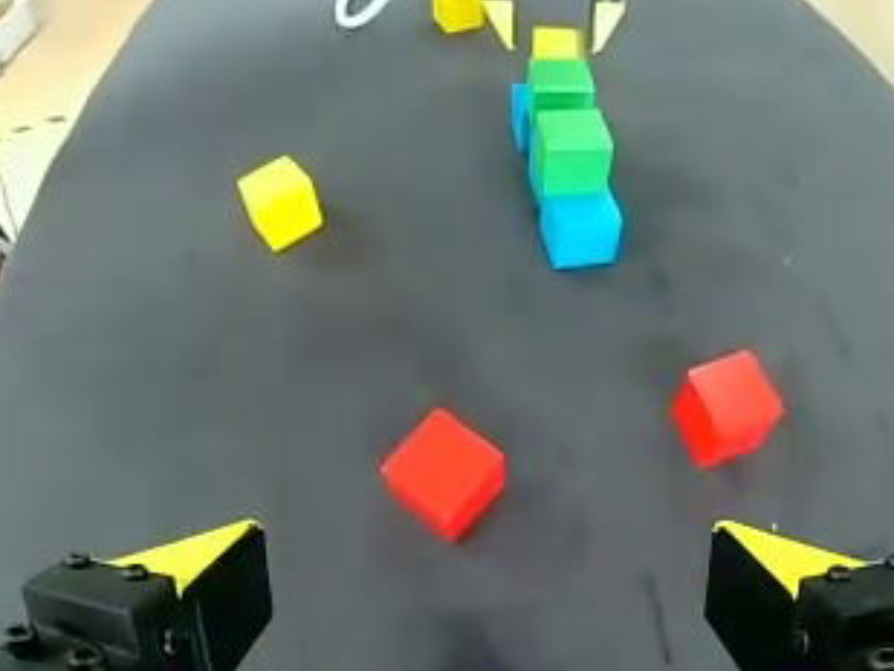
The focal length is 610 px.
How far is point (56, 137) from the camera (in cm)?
166.2
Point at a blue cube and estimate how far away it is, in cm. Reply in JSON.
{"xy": [580, 224], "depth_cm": 27.1}
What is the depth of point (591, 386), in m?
0.253
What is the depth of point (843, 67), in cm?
43.4
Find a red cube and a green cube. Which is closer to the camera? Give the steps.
Red cube: at (444, 469), depth ≈ 19.8 cm
Green cube: at (571, 143), depth ≈ 25.7 cm
Compare the depths: 19.8 < 25.7
Closer to the camera: red cube
